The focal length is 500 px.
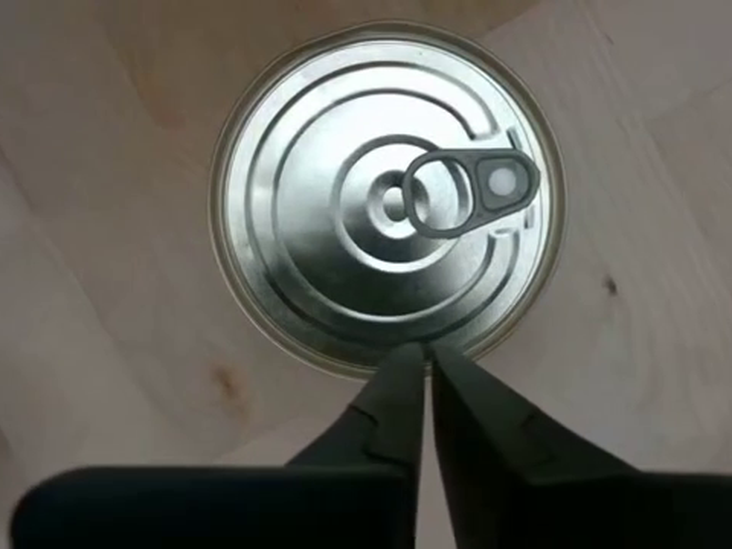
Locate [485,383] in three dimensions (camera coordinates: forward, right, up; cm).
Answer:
(8.3, 2.0, -1.9)

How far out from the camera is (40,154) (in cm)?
16.2

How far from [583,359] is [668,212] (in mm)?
56

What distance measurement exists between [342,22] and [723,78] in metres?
0.13

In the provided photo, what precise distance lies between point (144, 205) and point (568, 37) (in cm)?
14.9

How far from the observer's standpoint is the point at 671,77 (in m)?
0.16

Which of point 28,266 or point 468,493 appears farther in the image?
point 28,266

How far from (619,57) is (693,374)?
109mm

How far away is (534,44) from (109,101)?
139mm

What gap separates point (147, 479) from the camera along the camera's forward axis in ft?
0.11

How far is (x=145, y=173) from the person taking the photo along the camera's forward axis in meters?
0.16

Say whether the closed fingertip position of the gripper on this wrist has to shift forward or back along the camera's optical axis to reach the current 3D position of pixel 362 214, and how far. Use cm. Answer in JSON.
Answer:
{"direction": "forward", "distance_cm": 4.6}

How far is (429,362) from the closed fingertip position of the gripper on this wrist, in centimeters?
1.0

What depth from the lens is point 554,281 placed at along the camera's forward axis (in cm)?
16.1

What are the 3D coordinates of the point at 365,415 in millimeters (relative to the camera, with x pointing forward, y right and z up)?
(71, 0, -20)

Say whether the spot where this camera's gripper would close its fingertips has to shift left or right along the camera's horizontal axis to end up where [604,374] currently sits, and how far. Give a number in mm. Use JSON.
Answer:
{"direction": "right", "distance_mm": 66}

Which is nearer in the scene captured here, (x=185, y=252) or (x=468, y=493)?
(x=468, y=493)

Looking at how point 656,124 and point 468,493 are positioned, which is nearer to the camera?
point 468,493

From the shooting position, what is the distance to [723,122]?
159 mm

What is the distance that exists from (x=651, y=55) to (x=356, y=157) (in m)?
0.10

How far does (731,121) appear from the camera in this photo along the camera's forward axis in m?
0.16

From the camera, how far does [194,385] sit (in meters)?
0.17

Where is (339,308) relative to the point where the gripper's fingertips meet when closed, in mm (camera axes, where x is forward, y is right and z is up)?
(50, -23, 8)

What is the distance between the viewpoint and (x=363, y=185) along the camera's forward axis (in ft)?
0.51

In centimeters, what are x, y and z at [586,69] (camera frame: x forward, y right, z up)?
(15.9, 7.2, 6.7)
